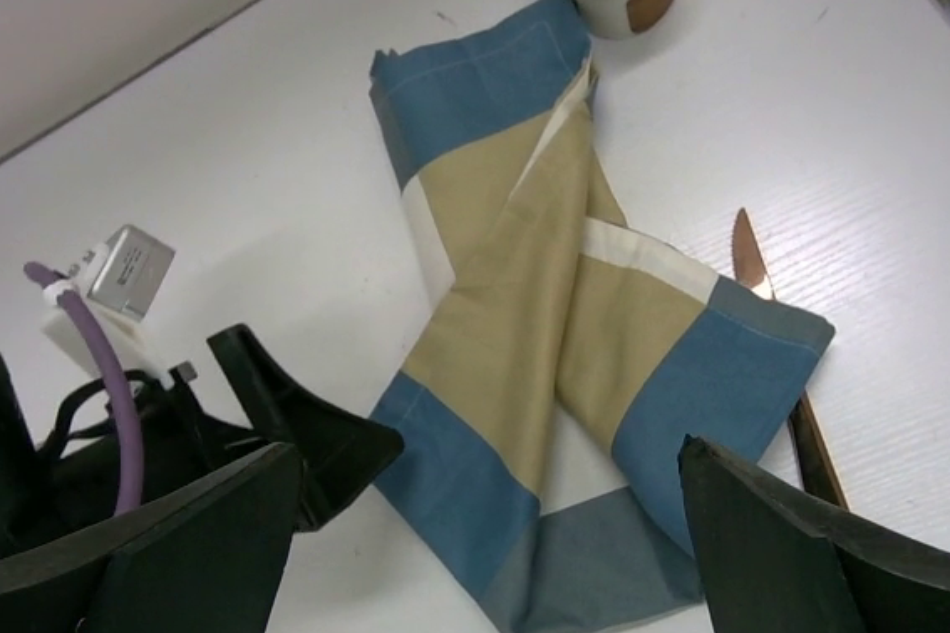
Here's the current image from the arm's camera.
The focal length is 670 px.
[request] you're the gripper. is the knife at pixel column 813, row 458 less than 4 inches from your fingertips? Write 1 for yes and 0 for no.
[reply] 0
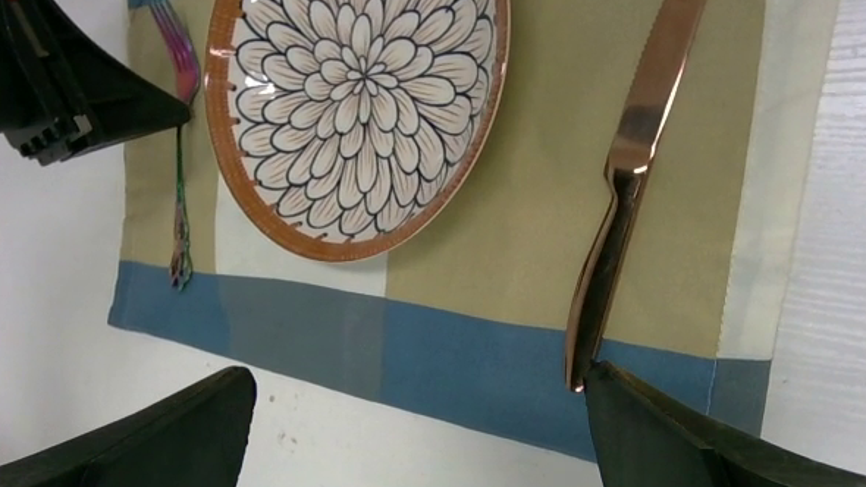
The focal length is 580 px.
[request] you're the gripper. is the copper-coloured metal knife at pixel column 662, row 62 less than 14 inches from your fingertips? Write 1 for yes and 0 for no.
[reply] 1
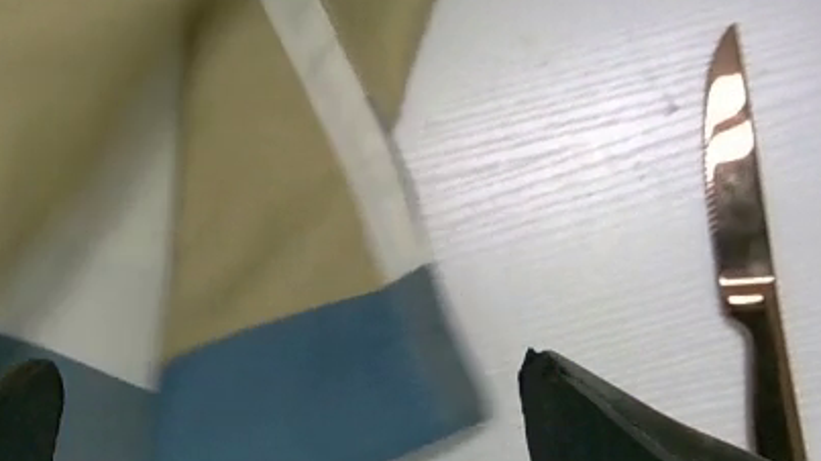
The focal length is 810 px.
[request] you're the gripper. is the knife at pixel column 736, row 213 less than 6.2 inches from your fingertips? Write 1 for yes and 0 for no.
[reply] 0
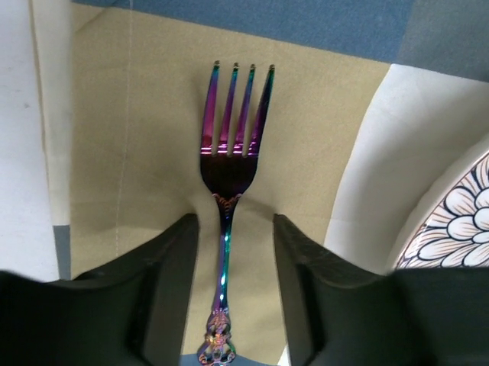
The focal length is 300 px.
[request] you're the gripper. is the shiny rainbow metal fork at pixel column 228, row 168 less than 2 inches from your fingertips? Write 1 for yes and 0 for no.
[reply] 1
